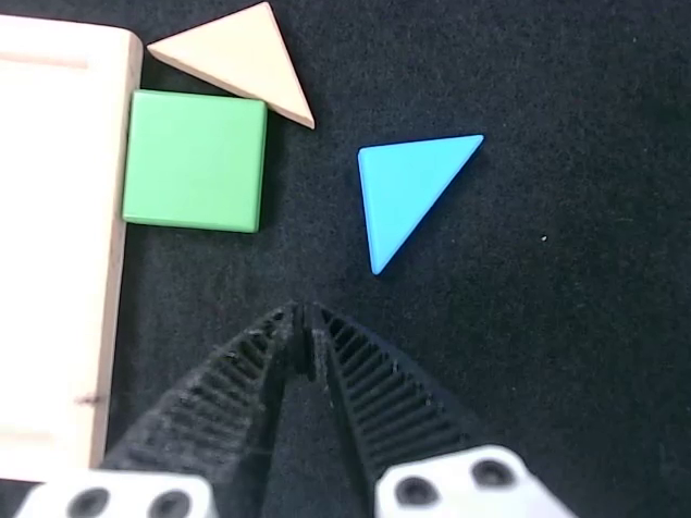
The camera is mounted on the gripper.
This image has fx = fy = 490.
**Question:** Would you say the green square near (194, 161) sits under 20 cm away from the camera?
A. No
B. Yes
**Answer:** B

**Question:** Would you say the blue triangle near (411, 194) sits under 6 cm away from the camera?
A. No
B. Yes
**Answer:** A

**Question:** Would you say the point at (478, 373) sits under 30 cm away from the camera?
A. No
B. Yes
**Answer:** B

